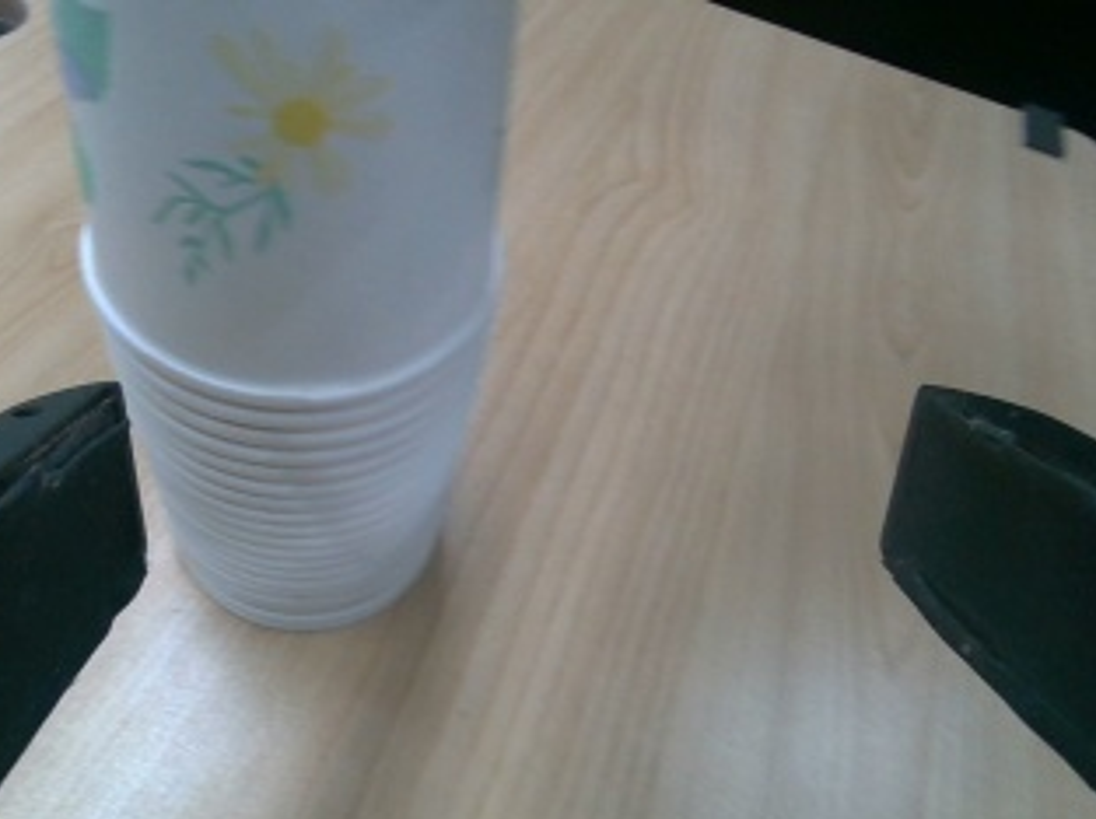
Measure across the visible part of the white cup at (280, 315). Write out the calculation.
Physical span ≈ 6.4 cm
Opposite edges: (99, 315), (491, 315)
Span in pixels = 491 - 99 = 392 px
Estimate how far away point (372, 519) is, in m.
0.154
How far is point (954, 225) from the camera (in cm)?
34.4
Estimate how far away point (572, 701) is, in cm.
19.3
